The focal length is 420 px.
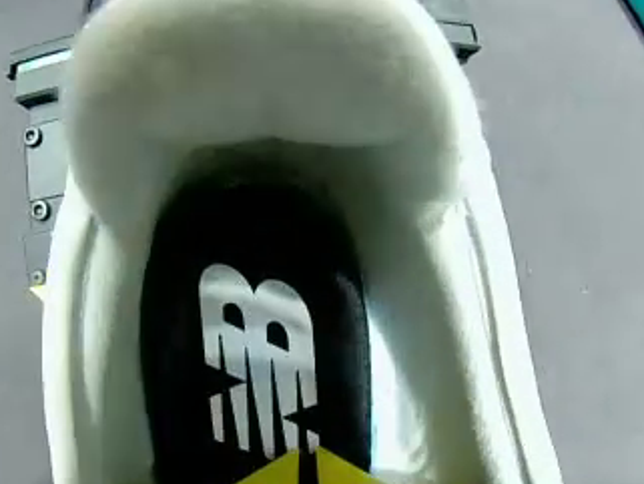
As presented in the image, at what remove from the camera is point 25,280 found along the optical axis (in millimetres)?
134

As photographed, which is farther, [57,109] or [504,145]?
[504,145]

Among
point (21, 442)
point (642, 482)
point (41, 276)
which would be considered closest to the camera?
point (41, 276)

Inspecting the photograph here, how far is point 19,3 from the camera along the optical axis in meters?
0.162

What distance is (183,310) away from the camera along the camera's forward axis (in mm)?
95

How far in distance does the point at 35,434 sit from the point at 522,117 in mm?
240

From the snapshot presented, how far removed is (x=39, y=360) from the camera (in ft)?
0.419

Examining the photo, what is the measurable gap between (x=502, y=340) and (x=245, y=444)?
66mm

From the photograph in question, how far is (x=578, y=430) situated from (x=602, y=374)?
0.088 ft

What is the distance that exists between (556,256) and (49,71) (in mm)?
190

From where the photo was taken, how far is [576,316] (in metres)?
0.154

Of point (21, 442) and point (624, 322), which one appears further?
point (624, 322)

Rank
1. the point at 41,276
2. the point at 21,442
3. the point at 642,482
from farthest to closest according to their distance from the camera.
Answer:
1. the point at 642,482
2. the point at 21,442
3. the point at 41,276

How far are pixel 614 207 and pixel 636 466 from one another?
12.7cm

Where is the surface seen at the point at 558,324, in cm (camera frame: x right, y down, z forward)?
(9.7, 3.1, 15.3)

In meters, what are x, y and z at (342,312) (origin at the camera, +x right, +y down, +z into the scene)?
(0.005, 0.017, 0.101)

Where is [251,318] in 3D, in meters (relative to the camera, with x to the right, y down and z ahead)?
(-0.017, 0.018, 0.098)

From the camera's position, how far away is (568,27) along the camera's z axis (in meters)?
0.193

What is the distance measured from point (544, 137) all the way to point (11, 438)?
0.258 meters

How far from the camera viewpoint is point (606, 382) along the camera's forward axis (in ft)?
0.492

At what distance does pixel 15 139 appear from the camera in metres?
0.145

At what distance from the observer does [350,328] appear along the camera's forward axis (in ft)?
0.333

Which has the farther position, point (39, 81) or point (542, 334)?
point (542, 334)
